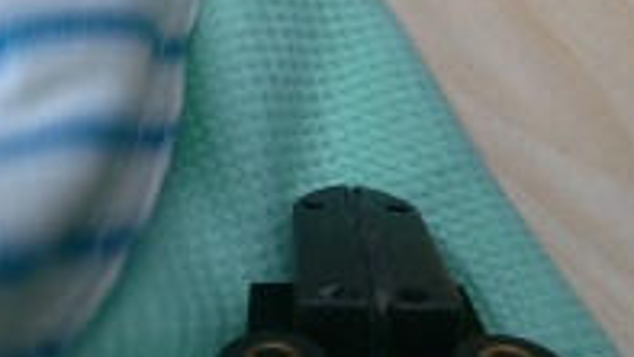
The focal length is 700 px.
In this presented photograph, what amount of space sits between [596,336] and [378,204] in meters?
0.038

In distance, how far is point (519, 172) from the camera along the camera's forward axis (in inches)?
4.91

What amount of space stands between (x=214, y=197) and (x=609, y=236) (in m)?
0.068

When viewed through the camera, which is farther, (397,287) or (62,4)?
(62,4)

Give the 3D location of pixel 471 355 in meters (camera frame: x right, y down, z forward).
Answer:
(0.015, 0.018, 0.071)

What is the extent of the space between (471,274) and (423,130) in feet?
0.078

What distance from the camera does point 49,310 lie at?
0.091 meters

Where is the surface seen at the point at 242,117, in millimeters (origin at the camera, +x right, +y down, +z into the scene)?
(-11, -9, 108)

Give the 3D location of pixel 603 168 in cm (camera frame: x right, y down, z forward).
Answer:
(5.0, -0.2, 12.6)

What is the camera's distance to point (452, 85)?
129 mm

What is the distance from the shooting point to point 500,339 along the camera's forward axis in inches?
2.90

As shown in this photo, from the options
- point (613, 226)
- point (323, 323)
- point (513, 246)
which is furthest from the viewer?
point (613, 226)

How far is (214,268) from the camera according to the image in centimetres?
9.5

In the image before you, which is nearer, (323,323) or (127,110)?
(323,323)

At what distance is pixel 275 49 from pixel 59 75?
0.115 feet

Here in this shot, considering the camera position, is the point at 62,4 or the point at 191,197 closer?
the point at 191,197

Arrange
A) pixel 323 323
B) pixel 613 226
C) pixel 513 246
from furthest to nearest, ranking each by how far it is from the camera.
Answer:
pixel 613 226, pixel 513 246, pixel 323 323

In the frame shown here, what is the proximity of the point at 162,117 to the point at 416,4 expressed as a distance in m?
0.060

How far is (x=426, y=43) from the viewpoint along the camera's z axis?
0.137 m

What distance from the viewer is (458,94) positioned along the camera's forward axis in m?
0.129

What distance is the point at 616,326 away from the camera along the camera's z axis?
11.3 centimetres

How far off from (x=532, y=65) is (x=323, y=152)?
0.173 feet

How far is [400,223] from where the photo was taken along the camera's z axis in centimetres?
9.2
